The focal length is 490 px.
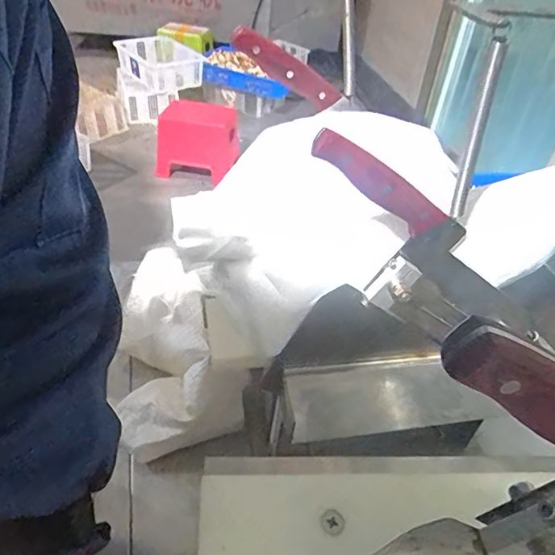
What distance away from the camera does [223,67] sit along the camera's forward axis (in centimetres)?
258.8

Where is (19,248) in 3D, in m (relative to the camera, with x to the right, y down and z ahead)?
(-0.142, -0.016, 0.269)

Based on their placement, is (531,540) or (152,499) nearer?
(531,540)

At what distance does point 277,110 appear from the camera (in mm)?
2678

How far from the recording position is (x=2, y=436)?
0.28 meters

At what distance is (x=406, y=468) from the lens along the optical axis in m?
0.39

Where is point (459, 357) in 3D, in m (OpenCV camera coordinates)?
(0.061, 0.027, 0.164)

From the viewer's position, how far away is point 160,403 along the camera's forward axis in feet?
1.79

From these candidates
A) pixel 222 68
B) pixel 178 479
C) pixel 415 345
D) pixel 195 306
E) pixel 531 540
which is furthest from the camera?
pixel 222 68

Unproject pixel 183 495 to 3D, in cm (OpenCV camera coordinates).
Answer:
(-10.2, 23.7, 52.9)

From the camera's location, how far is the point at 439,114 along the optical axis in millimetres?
544

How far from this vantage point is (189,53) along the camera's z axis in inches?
103.75

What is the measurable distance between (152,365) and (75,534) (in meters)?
0.35

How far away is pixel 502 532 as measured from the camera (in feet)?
0.78

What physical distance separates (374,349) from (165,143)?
2022 millimetres

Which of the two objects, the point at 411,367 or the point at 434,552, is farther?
the point at 411,367

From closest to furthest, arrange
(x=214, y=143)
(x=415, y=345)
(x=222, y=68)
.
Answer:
(x=415, y=345) → (x=214, y=143) → (x=222, y=68)

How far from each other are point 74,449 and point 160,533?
0.26 meters

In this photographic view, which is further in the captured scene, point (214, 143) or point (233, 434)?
point (214, 143)

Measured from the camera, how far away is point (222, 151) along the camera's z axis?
2194 mm

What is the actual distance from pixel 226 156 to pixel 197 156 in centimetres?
13.9

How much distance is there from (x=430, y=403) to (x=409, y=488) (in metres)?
0.13

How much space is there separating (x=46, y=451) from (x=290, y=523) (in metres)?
0.17
